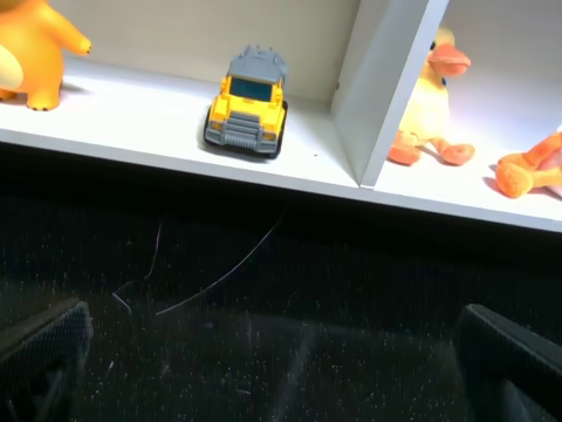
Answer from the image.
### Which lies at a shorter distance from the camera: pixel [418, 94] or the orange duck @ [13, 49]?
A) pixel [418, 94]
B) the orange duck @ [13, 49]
B) the orange duck @ [13, 49]

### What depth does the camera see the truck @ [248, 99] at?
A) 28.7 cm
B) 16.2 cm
A) 28.7 cm

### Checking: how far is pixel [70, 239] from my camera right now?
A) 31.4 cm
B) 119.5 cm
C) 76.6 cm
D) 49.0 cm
A) 31.4 cm

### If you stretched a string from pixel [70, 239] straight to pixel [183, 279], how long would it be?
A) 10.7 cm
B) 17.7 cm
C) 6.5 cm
A) 10.7 cm

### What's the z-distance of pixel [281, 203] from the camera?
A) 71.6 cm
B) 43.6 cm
B) 43.6 cm

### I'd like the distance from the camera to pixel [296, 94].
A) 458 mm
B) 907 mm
A) 458 mm

